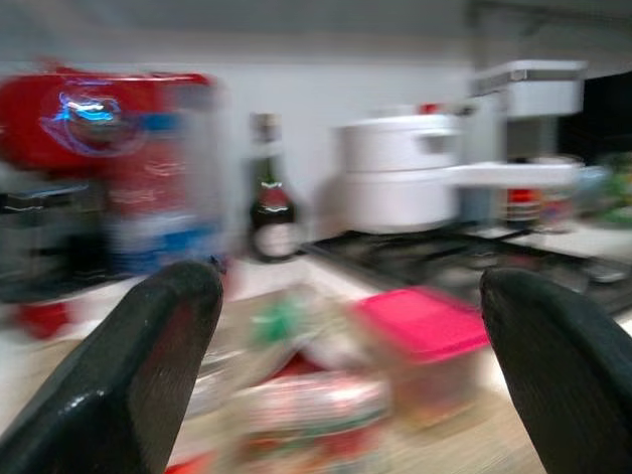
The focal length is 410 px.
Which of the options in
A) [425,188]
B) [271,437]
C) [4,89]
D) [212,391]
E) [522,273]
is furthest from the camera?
[425,188]

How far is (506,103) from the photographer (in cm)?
88.1

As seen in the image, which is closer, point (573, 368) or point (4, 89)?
point (573, 368)

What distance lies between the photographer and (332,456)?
0.227m

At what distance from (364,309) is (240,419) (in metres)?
0.123

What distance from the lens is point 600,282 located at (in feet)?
1.481

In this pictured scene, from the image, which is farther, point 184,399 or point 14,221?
point 14,221

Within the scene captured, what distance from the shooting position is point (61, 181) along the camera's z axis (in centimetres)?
44.7

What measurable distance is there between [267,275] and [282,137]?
28.6 cm

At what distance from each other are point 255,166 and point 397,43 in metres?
0.411

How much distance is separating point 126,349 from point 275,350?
0.160m

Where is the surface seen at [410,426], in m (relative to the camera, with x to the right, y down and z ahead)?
(0.060, 0.121, 0.260)

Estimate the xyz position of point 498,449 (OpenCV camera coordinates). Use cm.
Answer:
(11.2, 13.1, 24.9)

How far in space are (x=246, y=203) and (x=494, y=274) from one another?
678 mm

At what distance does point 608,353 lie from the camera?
61 mm

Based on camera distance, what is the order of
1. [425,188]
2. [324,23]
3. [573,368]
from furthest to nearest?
[324,23] → [425,188] → [573,368]

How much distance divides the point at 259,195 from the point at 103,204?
247 mm

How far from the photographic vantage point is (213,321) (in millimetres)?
96

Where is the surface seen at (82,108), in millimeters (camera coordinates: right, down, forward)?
(-241, -133, 421)

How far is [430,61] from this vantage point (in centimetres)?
89.7

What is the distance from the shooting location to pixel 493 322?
9.4 cm

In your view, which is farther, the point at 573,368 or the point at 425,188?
the point at 425,188

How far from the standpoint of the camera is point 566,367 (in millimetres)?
67
